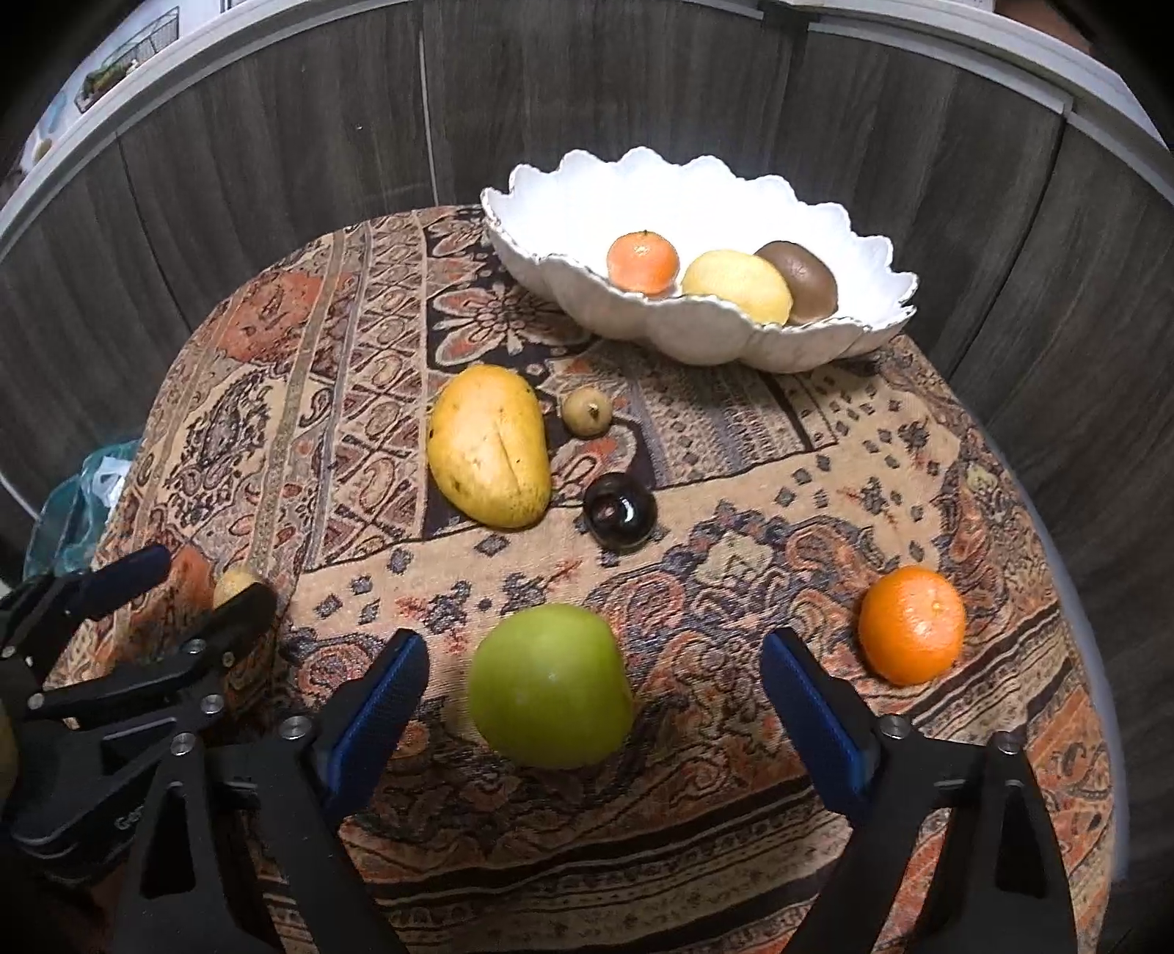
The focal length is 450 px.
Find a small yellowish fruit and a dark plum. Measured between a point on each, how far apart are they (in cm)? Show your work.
Small yellowish fruit: at (587, 413), depth ≈ 19.5 cm
Dark plum: at (620, 512), depth ≈ 16.2 cm
Gap across the image ≈ 4.4 cm
Depth gap = 19.5 − 16.2 = 3.3 cm
Straight-line distance = √(gap across the image² + depth gap²) = √(4.4² + 3.3²) = 5.5 cm
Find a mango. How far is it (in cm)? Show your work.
Location: (487, 446)
Edges: (427, 457), (546, 440)
Size in pixels = √((546 − 427)² + (457 − 440)²) = 120 px
Physical size ≈ 4.8 cm
Depth = focal length × physical size / size in pixels = 450 × 4.8 / 120 = 18.0 cm
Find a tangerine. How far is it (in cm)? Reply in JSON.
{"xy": [643, 261], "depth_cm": 24.5}
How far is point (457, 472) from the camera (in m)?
0.164
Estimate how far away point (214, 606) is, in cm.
13.0
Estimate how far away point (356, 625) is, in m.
0.151
